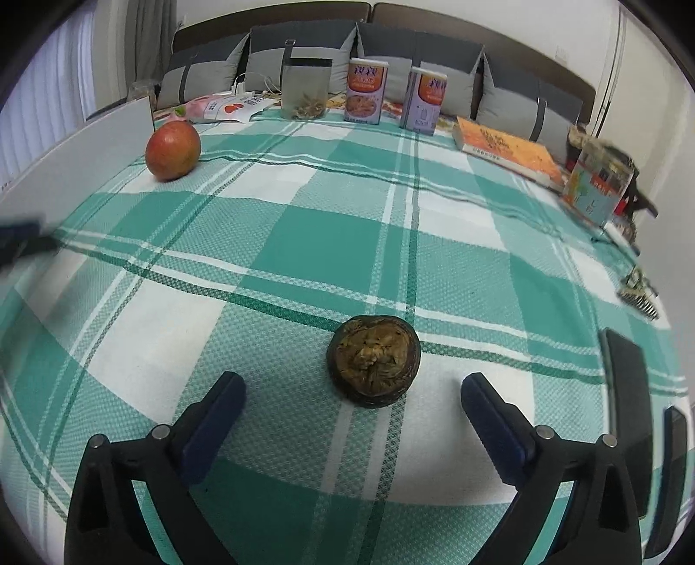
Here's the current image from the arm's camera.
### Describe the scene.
A table covered with a green and white checked cloth has a dark brown round item near the middle, between two gripper fingers. Farther back are a reddish round fruit, cans, clear containers and an orange book. Grey cushions line a seat behind the table.

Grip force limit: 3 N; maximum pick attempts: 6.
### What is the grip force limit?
The grip force limit is 3 N.

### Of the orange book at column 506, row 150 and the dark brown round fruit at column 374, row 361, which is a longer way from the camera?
The orange book

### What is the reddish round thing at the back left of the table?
It looks like a piece of fruit with reddish skin.

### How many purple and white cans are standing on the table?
There are two purple and white cans.

